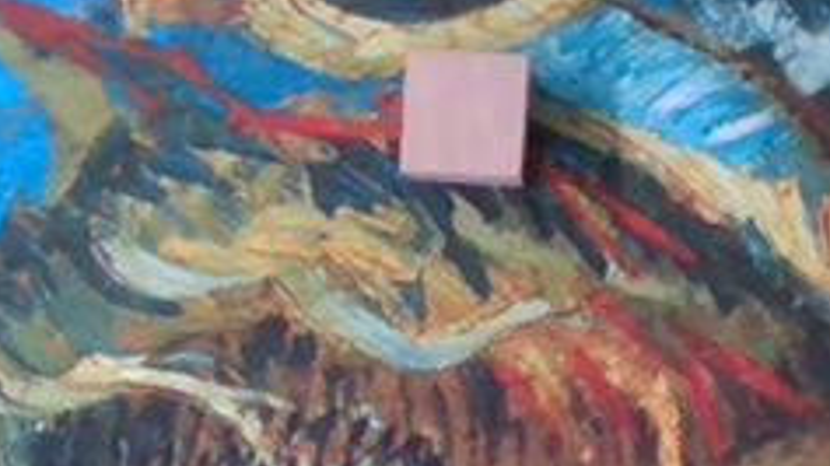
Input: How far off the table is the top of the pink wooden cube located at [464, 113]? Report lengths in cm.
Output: 2.8 cm
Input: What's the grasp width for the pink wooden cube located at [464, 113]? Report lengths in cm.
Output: 2.9 cm
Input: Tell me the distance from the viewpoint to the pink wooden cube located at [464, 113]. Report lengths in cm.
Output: 37.7 cm
